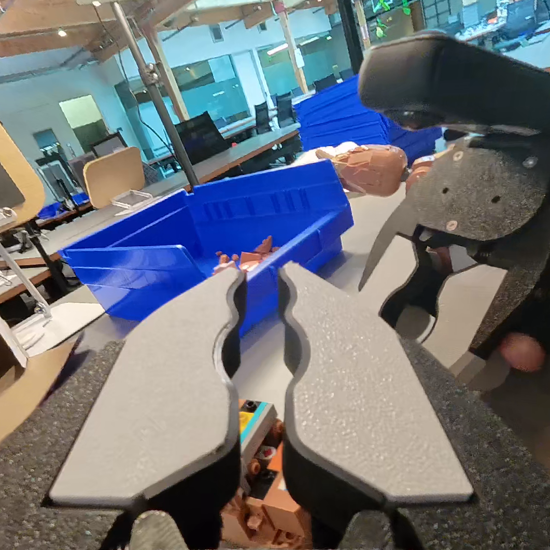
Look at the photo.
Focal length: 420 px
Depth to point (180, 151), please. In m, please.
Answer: Somewhere near 0.949 meters.
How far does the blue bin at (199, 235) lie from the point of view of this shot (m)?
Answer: Roughly 0.657 meters from the viewpoint.
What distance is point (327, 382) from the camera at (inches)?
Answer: Close to 3.3 inches.
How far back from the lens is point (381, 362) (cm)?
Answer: Maybe 8.8 centimeters.
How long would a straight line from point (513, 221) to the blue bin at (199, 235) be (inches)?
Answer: It's about 20.4 inches.
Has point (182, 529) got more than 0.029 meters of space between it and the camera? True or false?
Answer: true
